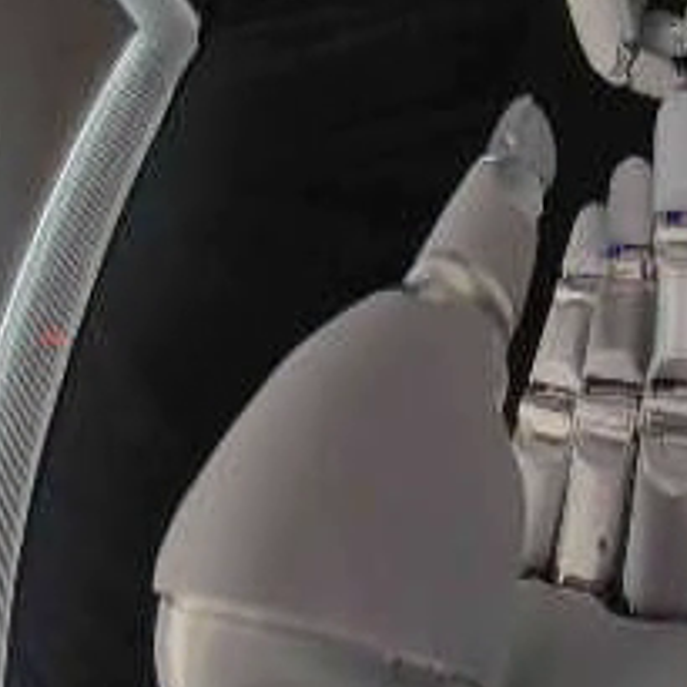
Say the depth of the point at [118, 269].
The estimated depth of the point at [118, 269] from the camera is 128.0 centimeters.
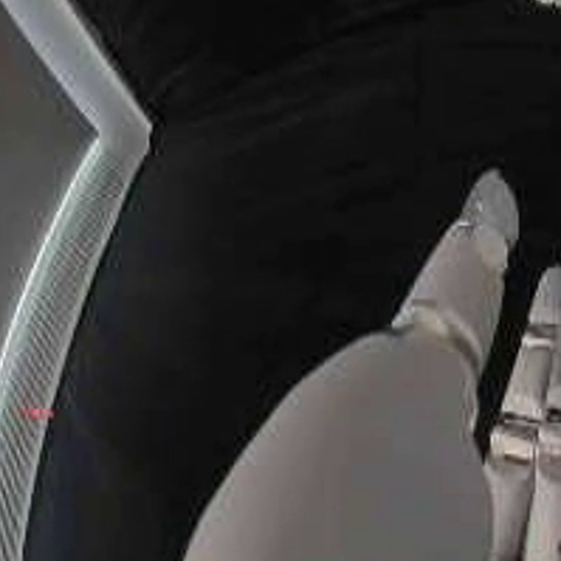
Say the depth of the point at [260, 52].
The estimated depth of the point at [260, 52] from the camera is 146.9 centimeters.
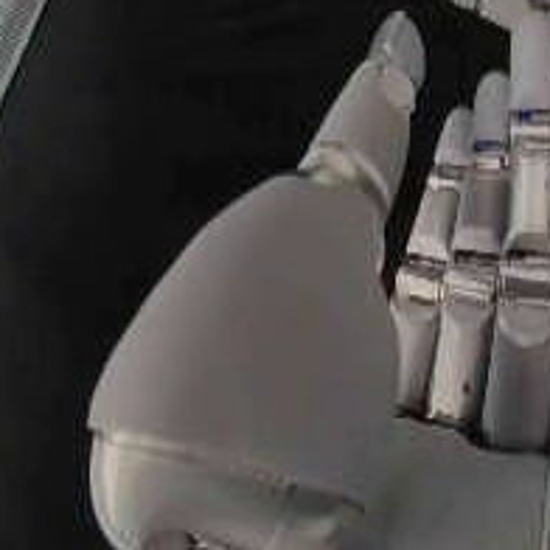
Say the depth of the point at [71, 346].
The estimated depth of the point at [71, 346] from the camera is 84.3 centimeters.
